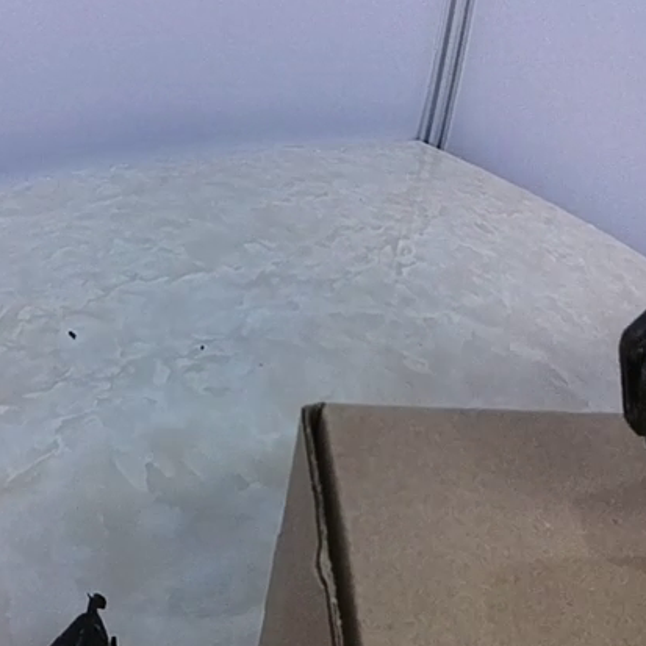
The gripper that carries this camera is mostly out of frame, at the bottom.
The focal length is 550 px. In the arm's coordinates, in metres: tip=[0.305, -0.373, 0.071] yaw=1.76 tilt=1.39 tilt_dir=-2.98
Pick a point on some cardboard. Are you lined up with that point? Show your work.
Cardboard: pixel (495, 574)
Where the gripper would land if it went straight down: (268, 637)
Error right in the picture: about 0.026 m
Error up in the picture: about -0.010 m (measured in the arm's xy plane; from this camera angle, the point appears above the landing spot)
Picture right, in the arm's axes = (cos(yaw), sin(yaw)) = (cos(1.76), sin(1.76)) = (-0.188, 0.982)
Picture up, in the arm's axes = (-sin(yaw), cos(yaw)) = (-0.982, -0.188)
Move = error right * picture right + error up * picture up = 0.026 * (-0.188, 0.982) + (-0.010) * (-0.982, -0.188) = (0.005, 0.027) m
Goal = tip + move = (0.305, -0.373) + (0.005, 0.027) = (0.310, -0.346) m
Distance to move = sqrt(0.005^2 + 0.027^2) = 0.027 m
Lined up (within 0.02 m)? 0.027 >= 0.02, so no
